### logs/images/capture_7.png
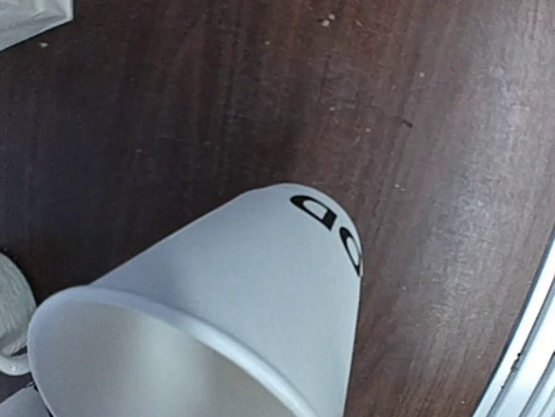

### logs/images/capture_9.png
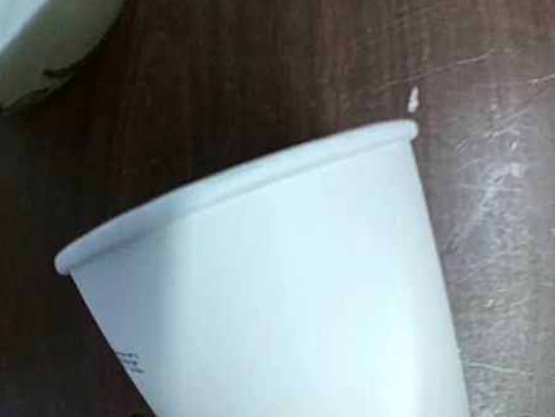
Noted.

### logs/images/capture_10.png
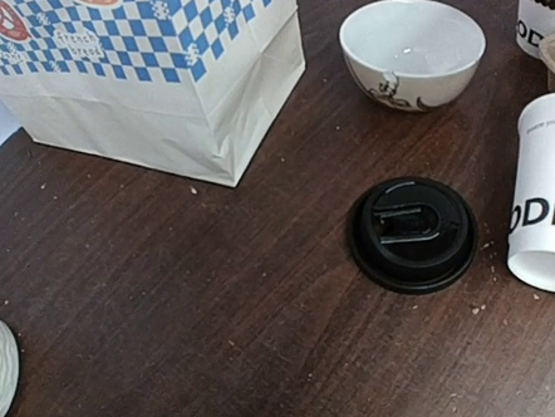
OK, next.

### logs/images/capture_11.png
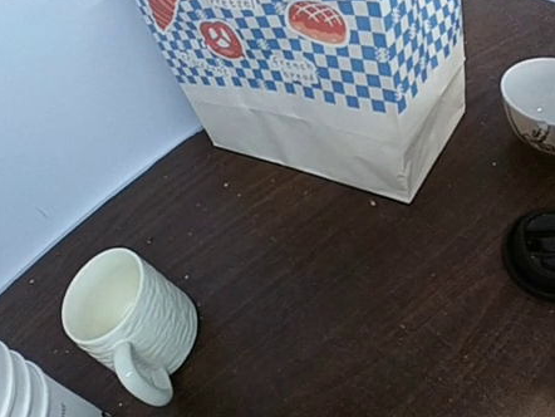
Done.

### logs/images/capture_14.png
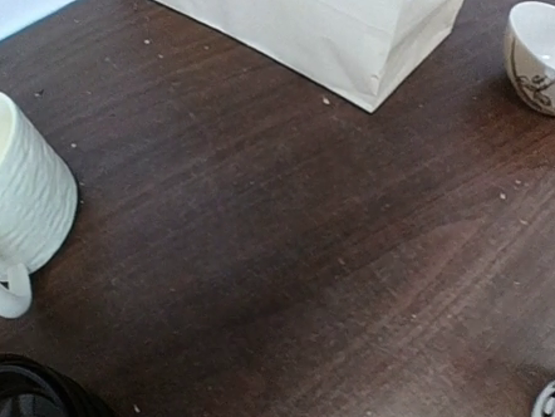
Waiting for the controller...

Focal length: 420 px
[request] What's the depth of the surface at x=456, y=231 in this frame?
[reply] 264 mm
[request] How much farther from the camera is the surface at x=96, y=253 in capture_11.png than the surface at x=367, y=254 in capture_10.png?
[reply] 235 mm
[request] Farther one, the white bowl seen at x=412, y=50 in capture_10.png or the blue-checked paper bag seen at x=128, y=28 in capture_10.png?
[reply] the white bowl
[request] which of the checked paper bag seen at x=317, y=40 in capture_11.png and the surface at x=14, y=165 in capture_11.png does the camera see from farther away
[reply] the surface at x=14, y=165 in capture_11.png
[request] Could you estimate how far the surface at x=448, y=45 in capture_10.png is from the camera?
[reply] 327 mm
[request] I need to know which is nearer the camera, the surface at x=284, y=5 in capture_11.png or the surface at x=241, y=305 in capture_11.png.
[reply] the surface at x=284, y=5 in capture_11.png
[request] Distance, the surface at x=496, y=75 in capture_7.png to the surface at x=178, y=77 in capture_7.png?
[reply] 211 mm
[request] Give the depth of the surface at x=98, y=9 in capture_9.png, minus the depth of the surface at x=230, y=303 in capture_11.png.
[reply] -267 mm
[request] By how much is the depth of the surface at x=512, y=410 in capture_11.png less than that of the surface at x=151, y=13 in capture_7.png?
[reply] 38 mm
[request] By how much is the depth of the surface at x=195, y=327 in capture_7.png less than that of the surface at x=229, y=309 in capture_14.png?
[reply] 169 mm
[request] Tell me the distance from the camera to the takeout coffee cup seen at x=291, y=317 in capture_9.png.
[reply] 62 mm
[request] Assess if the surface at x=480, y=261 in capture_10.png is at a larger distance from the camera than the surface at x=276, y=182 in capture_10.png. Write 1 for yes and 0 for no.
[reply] 0
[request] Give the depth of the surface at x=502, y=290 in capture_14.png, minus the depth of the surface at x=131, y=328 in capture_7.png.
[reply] 113 mm
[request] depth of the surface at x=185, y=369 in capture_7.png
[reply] 141 mm
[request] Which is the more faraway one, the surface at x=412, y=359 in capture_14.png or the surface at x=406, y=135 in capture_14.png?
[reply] the surface at x=406, y=135 in capture_14.png
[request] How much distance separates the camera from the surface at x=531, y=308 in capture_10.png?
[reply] 231 mm
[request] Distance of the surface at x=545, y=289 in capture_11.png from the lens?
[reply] 274 mm
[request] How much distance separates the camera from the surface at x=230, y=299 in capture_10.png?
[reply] 281 mm
